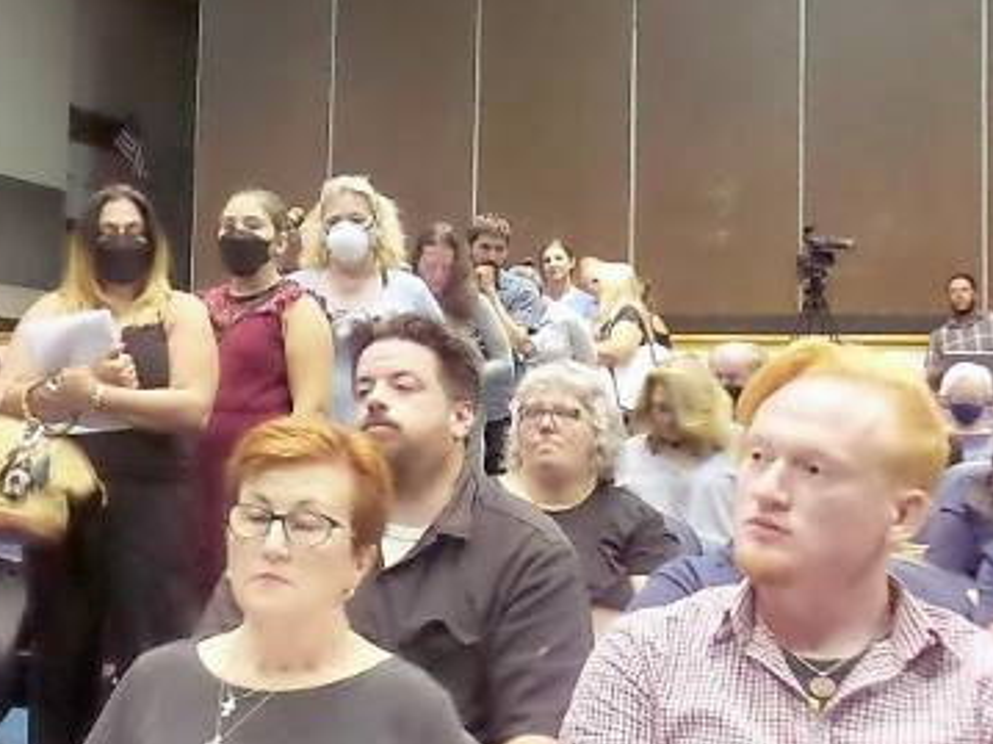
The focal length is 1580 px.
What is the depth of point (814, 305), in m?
8.52
